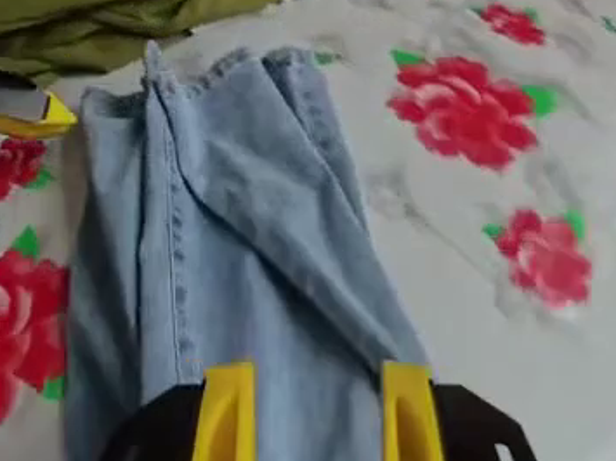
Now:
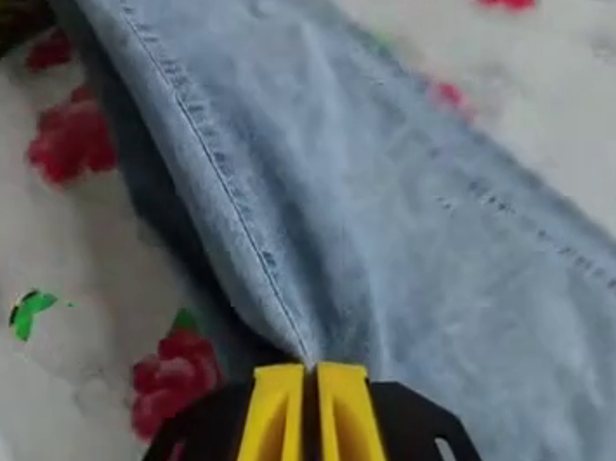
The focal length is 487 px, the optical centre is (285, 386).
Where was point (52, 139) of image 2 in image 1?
out of view
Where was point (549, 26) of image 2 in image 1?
[580, 349]
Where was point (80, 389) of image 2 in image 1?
out of view
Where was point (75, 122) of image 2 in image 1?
out of view
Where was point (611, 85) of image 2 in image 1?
out of view
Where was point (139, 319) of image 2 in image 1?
out of view
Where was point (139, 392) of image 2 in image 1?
out of view
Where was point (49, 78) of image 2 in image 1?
out of view
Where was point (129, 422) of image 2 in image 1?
out of view
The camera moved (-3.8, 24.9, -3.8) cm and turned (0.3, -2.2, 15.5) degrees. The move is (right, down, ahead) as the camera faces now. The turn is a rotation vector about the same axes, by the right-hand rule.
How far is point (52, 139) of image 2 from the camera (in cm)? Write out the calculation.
Match in image 1: out of view, so can't triangulate
Depth by eye ≈ 36.8 cm
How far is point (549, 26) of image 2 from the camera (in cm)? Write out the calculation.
Match in image 1: (580, 349)
Lens distortion: too large to triangulate
Depth by eye ≈ 33.7 cm
